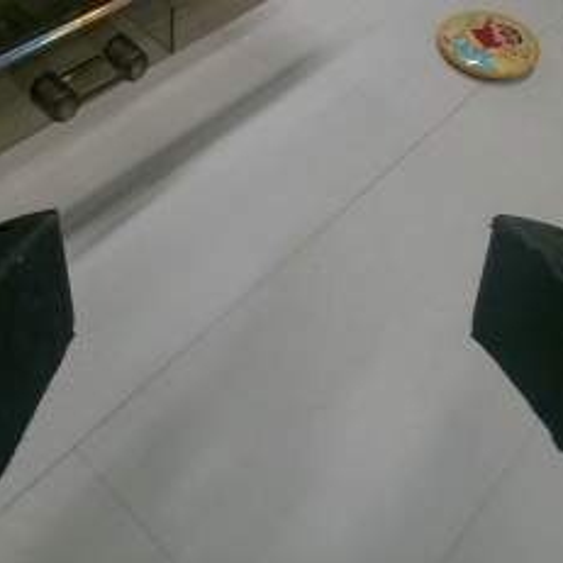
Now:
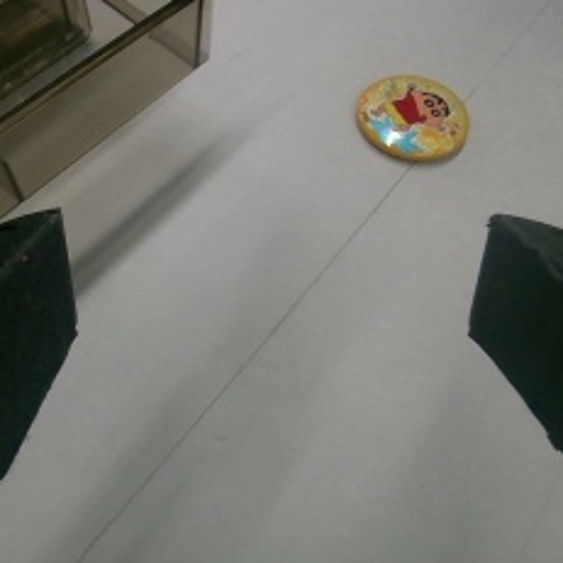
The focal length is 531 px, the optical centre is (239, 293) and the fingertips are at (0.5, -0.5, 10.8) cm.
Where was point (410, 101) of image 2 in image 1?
[487, 30]
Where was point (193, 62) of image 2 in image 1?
out of view
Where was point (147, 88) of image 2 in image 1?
out of view
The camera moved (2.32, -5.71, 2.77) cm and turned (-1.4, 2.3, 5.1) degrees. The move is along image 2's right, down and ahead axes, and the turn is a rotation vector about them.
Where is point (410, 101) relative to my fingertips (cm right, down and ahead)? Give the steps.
In image 1: (487, 30)
Lens distortion: small
Without the rotation = (487, 30) rotated by (1.4, -2.3, -5.1) degrees = (440, -2)
Shift in y = -2 − 101 = -103 px
Pixels from centre = -2 − 293 = -295 px
Depth = (focal length × move down − pixels from centre × move ahead) / shift = (531 × (-5.71) − (-295) × 2.77) / (-103) = (-3032.01 − (-817.15)) / (-103) = -2214.86 / (-103) = 21.5 cm
Right of the camera = (x − centre x) × depth / focal length = (410 − 239) × 21.5 / 531 = 6.9 cm
Down from the camera = (y − centre y) × depth / focal length = (101 − 293) × 21.5 / 531 = -7.8 cm
From the fingertips = (right, down, depth) − fingertips = (6.9, -7.8, 21.5) − (0.5, -0.5, 10.8) = (6.4, -7.3, 10.7) cm
Would closing now pinch that exact spot? no
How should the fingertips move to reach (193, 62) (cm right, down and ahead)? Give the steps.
In image 1: out of view, so can't triangulate
Estimated depth ≈ 17.0 cm
Right of the camera = (x − centre x) × depth / focal length = (193 − 239) × 17.0 / 531 = -1.5 cm
Down from the camera = (y − centre y) × depth / focal length = (62 − 293) × 17.0 / 531 = -7.4 cm
From the fingertips = (right, down, depth) − fingertips = (-1.5, -7.4, 17.0) − (0.5, -0.5, 10.8) = (-2.0, -6.9, 6.2) cm
Would closing now pinch that exact spot? no
